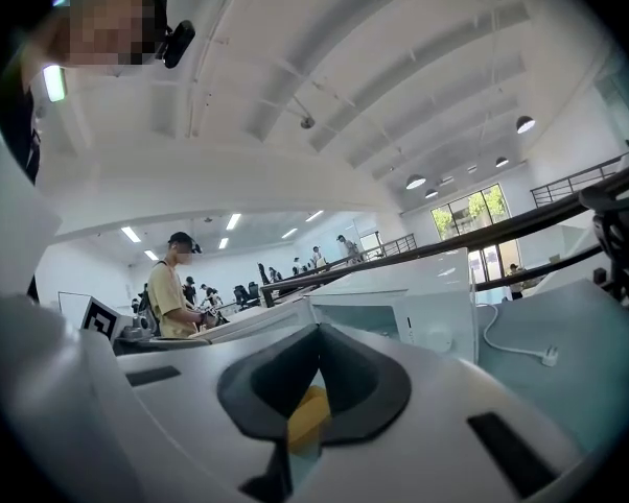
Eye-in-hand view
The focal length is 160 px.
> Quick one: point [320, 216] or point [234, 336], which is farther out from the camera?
Point [320, 216]
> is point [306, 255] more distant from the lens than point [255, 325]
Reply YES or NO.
YES
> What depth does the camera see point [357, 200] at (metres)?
4.14 m
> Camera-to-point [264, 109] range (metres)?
2.06 m
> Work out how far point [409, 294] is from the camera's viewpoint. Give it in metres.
0.22 m
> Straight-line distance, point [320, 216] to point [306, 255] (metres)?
1.38 m
